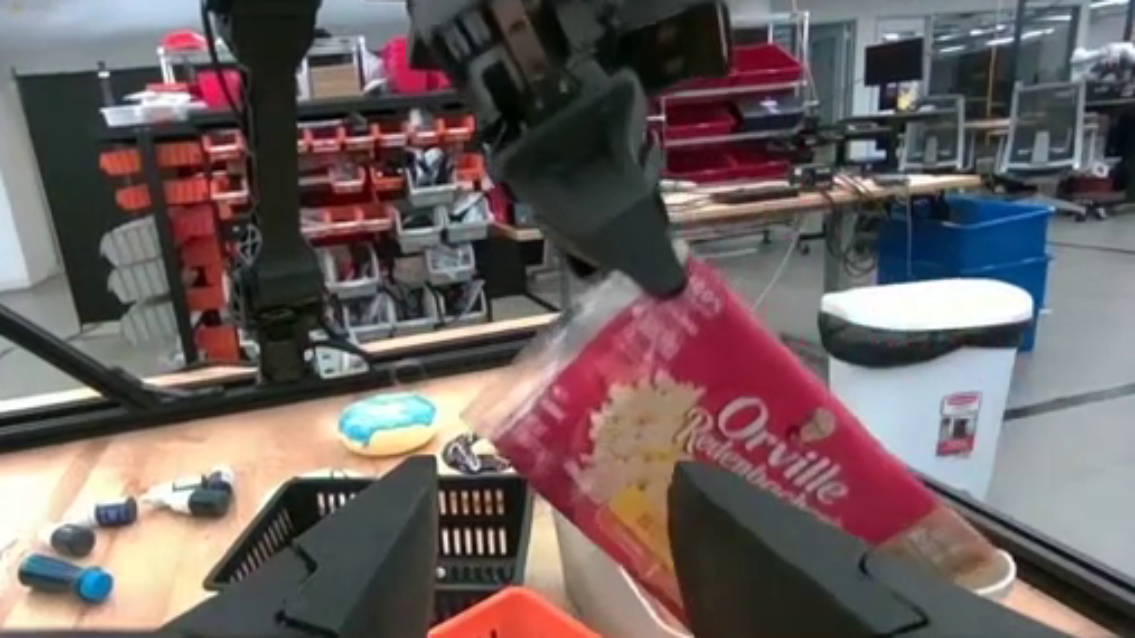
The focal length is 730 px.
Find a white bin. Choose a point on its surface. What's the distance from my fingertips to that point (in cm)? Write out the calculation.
Where the fingertips would meet: at (552, 485), depth ≈ 10.9 cm
White bin: at (916, 336), depth ≈ 155.0 cm
Forward = object depth − fingertip depth = 155.0 − 10.9 = 144.1 cm
Right of the fingertips ≈ 92.2 cm
Down from the fingertips ≈ -7.3 cm
Straight-line distance = √(forward² + right² + down²) = √(144.1² + 92.2² + (-7.3)²) = 171.2 cm
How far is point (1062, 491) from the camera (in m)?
1.84
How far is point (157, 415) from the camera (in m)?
0.69
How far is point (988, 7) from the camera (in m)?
4.48
